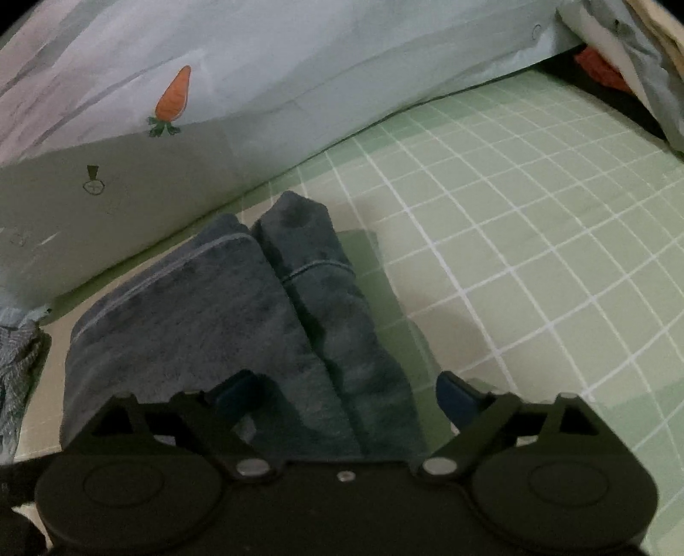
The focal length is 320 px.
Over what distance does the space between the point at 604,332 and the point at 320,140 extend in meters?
0.323

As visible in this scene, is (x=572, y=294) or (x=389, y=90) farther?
(x=389, y=90)

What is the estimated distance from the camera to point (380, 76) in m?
0.276

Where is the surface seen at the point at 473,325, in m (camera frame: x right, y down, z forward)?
(0.075, 0.020, 0.181)

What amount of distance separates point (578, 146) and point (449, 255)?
204 mm

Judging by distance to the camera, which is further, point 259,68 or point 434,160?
point 434,160

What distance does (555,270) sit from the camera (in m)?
0.180

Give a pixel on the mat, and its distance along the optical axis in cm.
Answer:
(535, 240), 19.8 cm

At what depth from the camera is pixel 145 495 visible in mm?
39

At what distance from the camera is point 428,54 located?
26.6cm

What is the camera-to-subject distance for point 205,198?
32.9cm

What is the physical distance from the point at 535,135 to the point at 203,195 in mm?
372

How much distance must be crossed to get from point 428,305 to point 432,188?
0.120 meters

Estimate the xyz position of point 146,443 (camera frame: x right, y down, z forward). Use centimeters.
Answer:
(-4.4, 3.3, 5.3)

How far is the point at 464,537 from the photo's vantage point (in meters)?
0.035

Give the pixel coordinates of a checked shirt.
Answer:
(17, 364)

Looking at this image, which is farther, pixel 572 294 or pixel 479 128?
pixel 479 128

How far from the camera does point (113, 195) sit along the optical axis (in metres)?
0.263

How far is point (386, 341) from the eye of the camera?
0.195 meters
